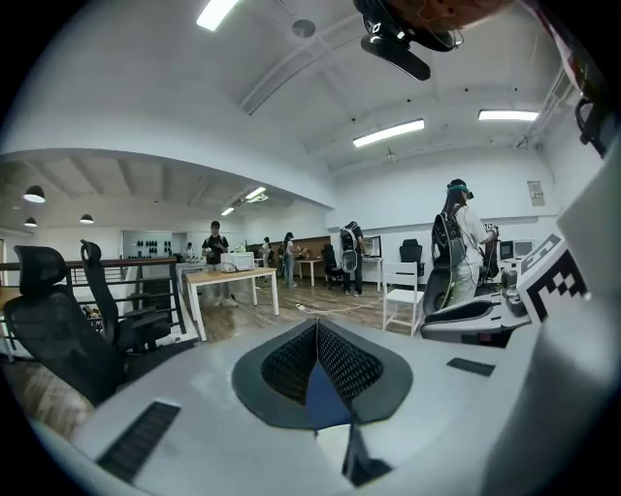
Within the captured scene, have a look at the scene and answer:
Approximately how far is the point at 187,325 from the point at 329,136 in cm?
408.0

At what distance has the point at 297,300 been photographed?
2812mm

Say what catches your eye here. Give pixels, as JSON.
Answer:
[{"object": "backpack", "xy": [458, 233]}]

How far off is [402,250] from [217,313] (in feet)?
12.749

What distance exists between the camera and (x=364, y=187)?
347.4 centimetres

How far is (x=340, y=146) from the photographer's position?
2.903 metres

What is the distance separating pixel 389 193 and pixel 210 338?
4248 millimetres

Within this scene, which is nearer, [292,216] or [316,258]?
[316,258]

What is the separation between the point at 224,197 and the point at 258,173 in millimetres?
3804

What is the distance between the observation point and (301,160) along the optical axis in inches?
111.37

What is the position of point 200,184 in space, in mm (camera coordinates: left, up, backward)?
(3513, 1960, -3650)

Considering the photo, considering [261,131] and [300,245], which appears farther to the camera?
[300,245]

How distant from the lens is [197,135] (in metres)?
1.266

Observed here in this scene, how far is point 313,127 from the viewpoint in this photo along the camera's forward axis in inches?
94.33

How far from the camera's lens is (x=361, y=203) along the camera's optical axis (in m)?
3.566

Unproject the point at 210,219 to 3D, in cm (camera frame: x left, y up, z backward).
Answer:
(420.7, 115.2, -514.6)

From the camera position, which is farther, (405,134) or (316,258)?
(316,258)

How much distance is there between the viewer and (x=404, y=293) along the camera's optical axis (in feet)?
5.238
